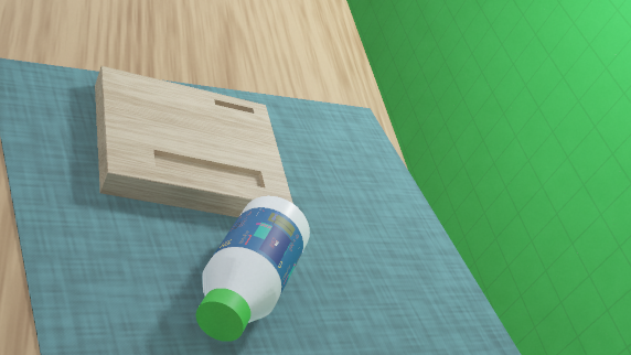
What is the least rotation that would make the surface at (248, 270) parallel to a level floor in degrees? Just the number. 29
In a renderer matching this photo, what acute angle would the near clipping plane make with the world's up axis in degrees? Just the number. 34
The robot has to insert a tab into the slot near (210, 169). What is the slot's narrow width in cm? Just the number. 1.8
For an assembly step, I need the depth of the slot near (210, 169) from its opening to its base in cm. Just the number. 0.5
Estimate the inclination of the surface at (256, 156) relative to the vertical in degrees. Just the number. 90
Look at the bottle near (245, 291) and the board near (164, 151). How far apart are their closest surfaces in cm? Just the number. 1.7
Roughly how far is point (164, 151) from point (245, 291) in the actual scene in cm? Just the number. 14.4
